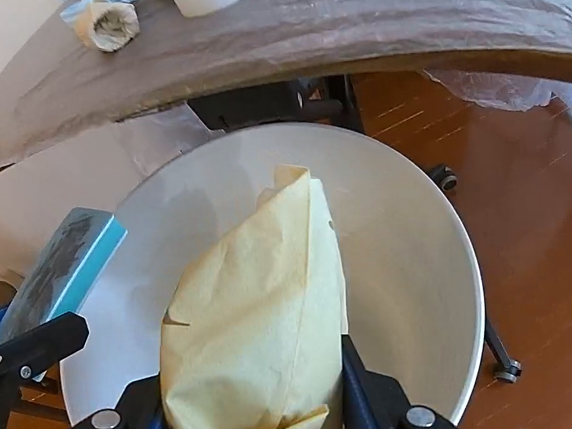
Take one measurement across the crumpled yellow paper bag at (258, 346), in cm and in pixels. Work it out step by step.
Actual span ≈ 4.8 cm
Endpoints: (159, 349), (341, 344)
Apparent span = √((341 − 159)² + (349 − 344)²) = 182 px
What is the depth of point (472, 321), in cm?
16.0
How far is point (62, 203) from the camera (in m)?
0.644
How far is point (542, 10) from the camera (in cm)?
9.7
